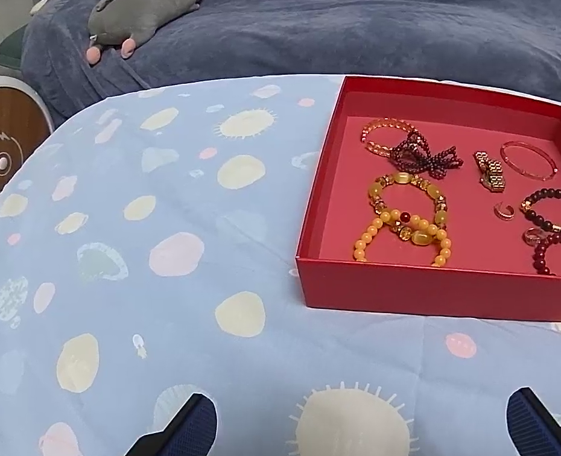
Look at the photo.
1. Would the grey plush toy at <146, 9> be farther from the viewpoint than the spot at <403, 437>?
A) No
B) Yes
B
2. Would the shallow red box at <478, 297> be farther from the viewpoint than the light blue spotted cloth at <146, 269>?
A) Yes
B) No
B
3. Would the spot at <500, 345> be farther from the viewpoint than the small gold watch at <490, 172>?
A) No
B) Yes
A
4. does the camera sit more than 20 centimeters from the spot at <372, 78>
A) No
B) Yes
B
